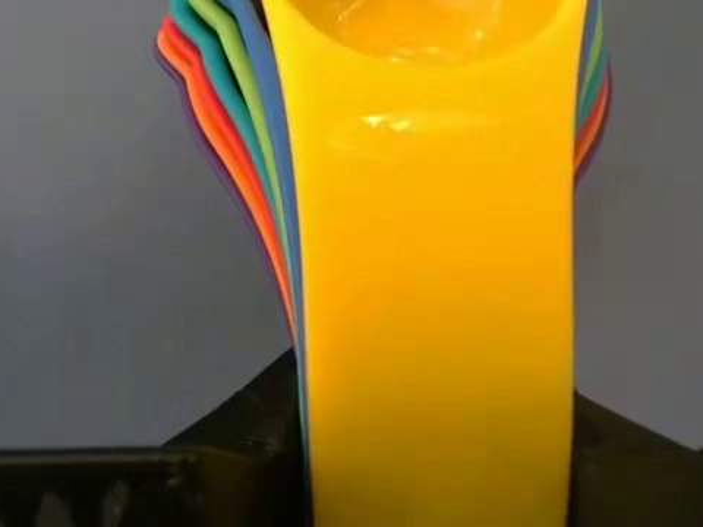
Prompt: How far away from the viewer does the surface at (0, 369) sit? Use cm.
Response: about 21.0 cm

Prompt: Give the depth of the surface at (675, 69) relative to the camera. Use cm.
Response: about 15.1 cm

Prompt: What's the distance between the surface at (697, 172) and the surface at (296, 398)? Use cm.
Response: about 16.0 cm

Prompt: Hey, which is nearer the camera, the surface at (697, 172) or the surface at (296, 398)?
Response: the surface at (296, 398)

